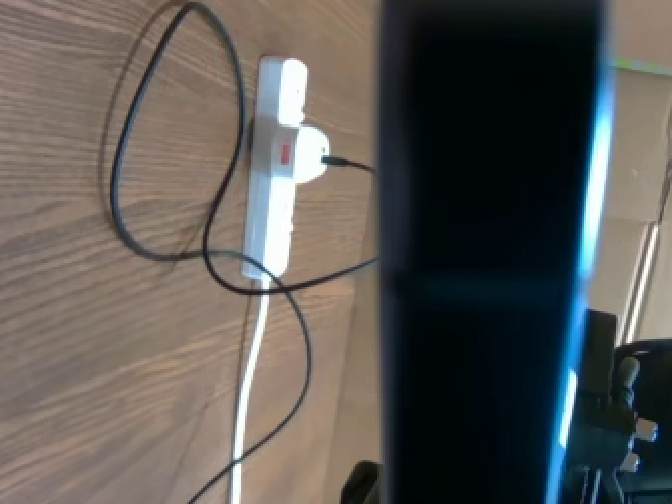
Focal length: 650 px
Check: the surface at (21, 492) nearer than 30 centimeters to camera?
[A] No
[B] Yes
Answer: [A] No
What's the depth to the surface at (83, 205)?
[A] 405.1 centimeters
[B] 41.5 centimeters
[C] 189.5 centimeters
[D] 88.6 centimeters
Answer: [B] 41.5 centimeters
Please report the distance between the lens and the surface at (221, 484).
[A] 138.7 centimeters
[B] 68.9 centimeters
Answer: [B] 68.9 centimeters
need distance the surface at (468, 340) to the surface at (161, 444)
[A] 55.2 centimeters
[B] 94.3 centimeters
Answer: [A] 55.2 centimeters
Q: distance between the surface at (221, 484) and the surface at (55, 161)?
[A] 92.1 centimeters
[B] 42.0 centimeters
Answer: [B] 42.0 centimeters
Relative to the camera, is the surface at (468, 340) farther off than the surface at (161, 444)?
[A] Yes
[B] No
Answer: [B] No
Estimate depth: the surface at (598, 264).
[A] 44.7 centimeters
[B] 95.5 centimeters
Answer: [B] 95.5 centimeters
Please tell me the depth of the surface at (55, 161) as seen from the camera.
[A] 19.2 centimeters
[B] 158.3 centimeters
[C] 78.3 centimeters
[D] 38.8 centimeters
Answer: [D] 38.8 centimeters
